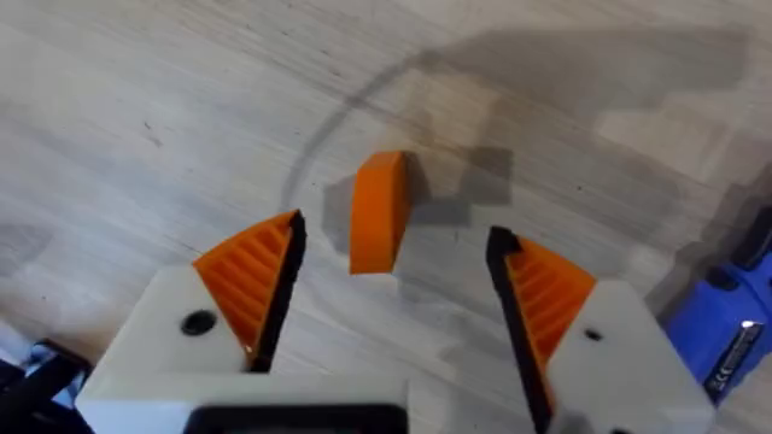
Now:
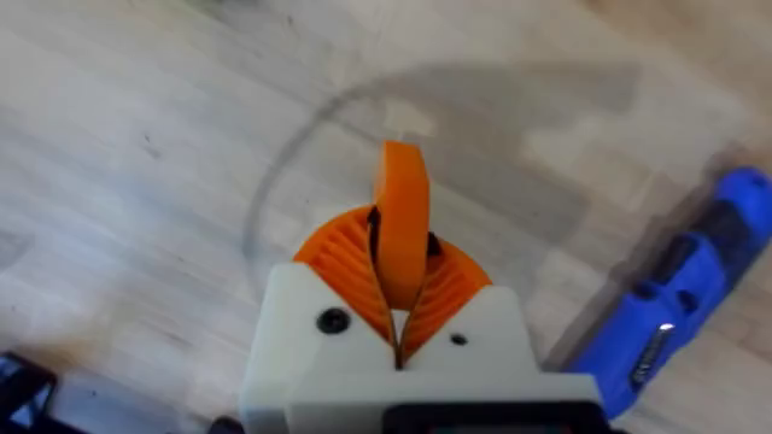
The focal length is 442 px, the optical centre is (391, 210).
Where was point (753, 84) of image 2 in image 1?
out of view
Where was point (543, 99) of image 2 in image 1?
[584, 45]
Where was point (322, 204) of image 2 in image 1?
[330, 185]
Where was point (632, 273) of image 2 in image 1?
[708, 255]
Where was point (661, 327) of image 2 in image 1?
[743, 324]
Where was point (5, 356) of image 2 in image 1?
[41, 343]
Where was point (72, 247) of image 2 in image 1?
[89, 238]
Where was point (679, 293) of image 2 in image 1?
[769, 281]
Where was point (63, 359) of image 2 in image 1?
[93, 347]
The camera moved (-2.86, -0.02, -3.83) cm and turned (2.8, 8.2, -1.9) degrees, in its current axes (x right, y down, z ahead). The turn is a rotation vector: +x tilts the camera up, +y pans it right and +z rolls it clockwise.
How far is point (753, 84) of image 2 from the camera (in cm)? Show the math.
Same point in image 1: out of view, so can't triangulate
Depth ≈ 27.9 cm
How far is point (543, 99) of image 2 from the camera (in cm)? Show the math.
Same point in image 1: (584, 45)
Lens distortion: small
Corrected for the turn = (584, 45) rotated by (-2.8, -8.2, 1.9) degrees = (515, 82)
Parallax in x = 515 − 543 = -28 px
Pixels from centre = 515 − 391 = 124 px
Depth = (focal length × move right − pixels from centre × move ahead) / parallax = (442 × (-2.86) − 124 × (-3.83)) / (-28) = (-1264.12 − (-474.92)) / (-28) = -789.2 / (-28) = 28.2 cm
